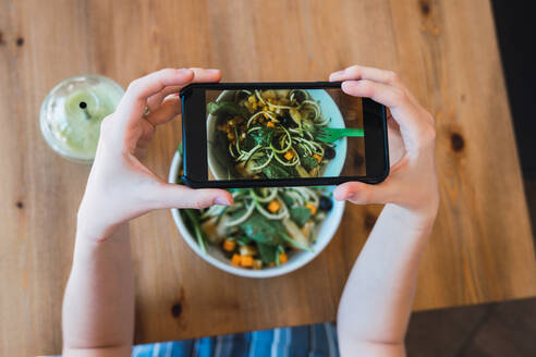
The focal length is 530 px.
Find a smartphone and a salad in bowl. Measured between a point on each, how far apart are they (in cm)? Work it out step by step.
Smartphone: at (280, 136), depth ≈ 40.3 cm
Salad in bowl: at (260, 228), depth ≈ 51.9 cm
Difference across the image ≈ 8.2 cm
Depth difference = 51.9 - 40.3 = 11.6 cm
Distance = √(difference across the image² + depth difference²) = √(8.2² + 11.6²) = 14.2 cm
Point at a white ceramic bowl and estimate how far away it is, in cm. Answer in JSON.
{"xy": [264, 272], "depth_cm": 49.5}
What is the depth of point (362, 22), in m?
0.587
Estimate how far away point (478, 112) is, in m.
0.599
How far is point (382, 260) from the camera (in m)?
0.516
